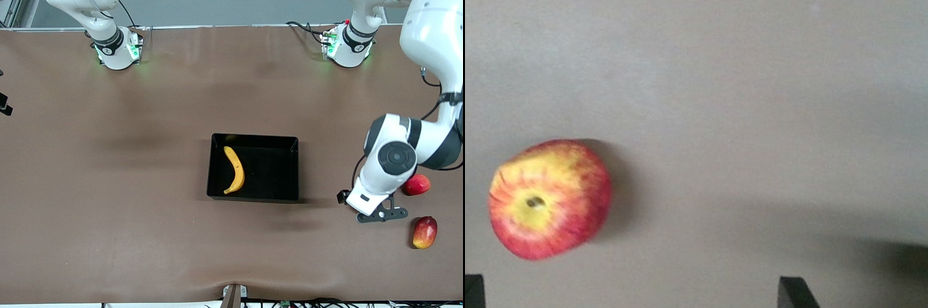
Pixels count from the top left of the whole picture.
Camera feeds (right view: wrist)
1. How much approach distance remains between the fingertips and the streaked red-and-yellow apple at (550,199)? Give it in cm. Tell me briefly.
12.3 centimeters ahead.
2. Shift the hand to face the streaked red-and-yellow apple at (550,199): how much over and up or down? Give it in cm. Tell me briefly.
5.5 centimeters to the left and 0.3 centimeters up, roughly.
